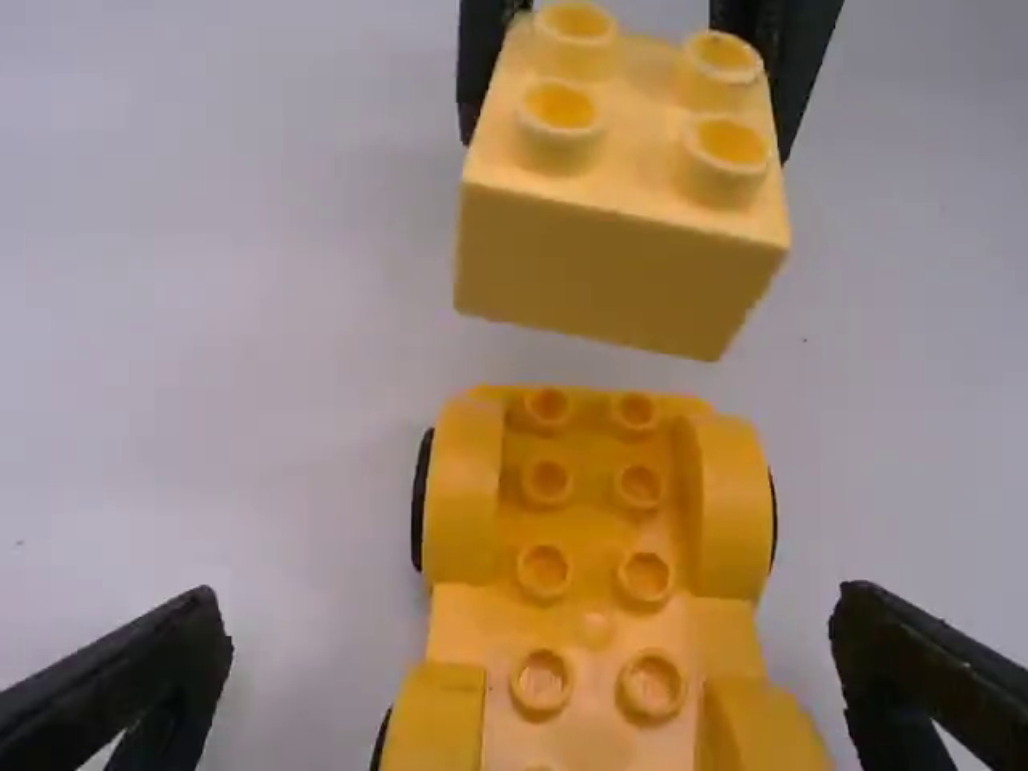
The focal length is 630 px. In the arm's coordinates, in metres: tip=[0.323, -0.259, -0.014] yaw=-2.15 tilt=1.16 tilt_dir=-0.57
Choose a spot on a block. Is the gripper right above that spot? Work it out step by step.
Block: at (619, 201)
Going straight down, the gripper lands at: (531, 620)
Error right in the image: about 0.010 m
Error up in the image: about 0.018 m
Image right, in the arm's axes = (cos(yaw), sin(yaw)) = (cos(-2.15), sin(-2.15)) = (-0.547, -0.837)
Image up, in the arm's axes = (-sin(yaw), cos(yaw)) = (0.837, -0.547)
Move = error right * image right + error up * image up = 0.010 * (-0.547, -0.837) + 0.018 * (0.837, -0.547) = (0.010, -0.018) m
Target = tip + move = (0.323, -0.259) + (0.010, -0.018) = (0.333, -0.277) m
Length of the move = sqrt(0.010^2 + (-0.018)^2) = 0.021 m
Lined up (within 0.02 m)? 0.021 >= 0.02, so no
